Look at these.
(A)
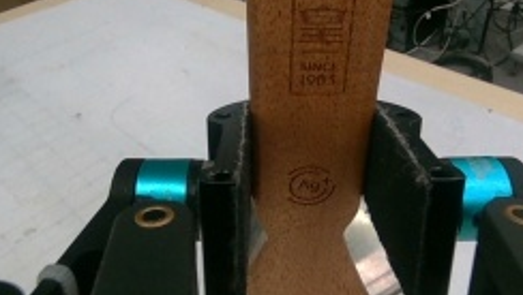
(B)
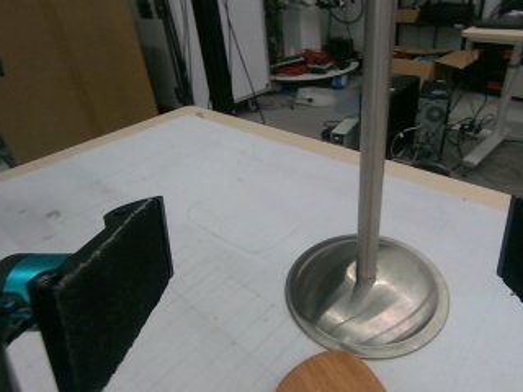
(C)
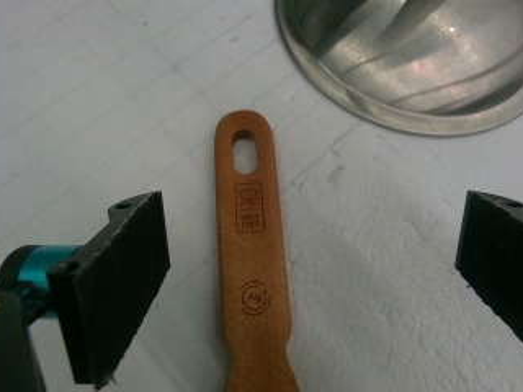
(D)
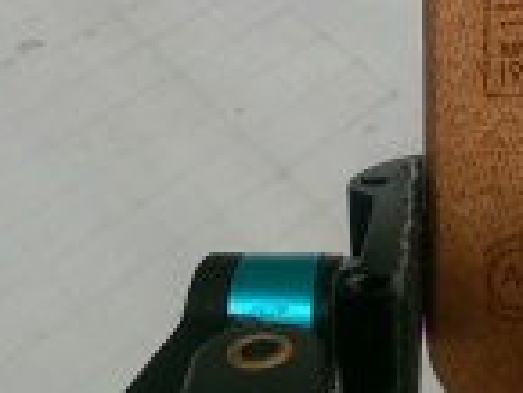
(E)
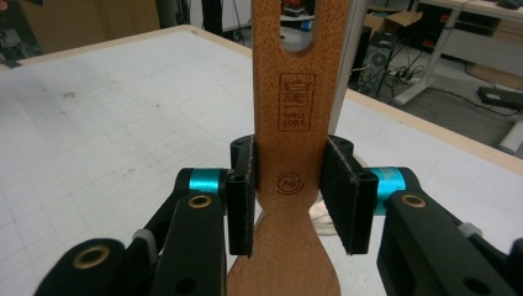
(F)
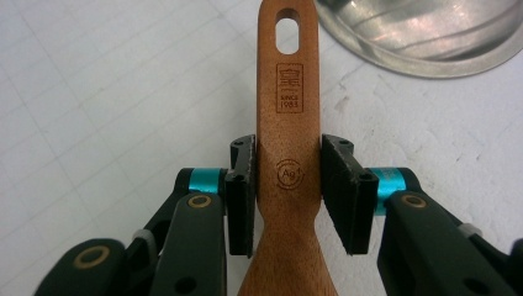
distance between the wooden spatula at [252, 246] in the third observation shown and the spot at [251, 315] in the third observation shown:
25 mm
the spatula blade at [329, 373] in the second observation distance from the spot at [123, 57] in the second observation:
2042 mm
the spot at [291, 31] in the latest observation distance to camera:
158 mm
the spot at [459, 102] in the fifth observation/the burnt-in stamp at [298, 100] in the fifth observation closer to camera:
The burnt-in stamp at [298, 100] in the fifth observation
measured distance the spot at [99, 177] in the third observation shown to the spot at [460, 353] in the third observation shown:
158 mm
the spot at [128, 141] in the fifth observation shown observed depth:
358 mm
